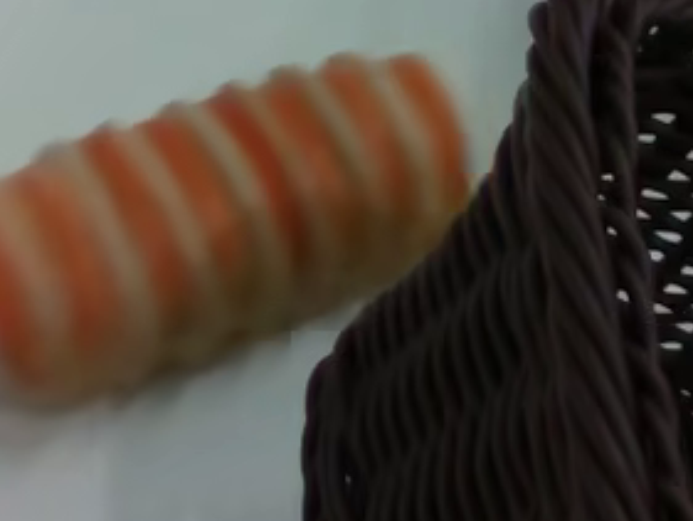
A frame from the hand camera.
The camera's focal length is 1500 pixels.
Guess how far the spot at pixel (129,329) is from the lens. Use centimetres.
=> 38.3 centimeters, roughly.
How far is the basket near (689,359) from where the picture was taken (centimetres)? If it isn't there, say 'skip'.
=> 38.8 centimeters.
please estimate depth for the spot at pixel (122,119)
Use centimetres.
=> Depth: 44.9 centimeters.
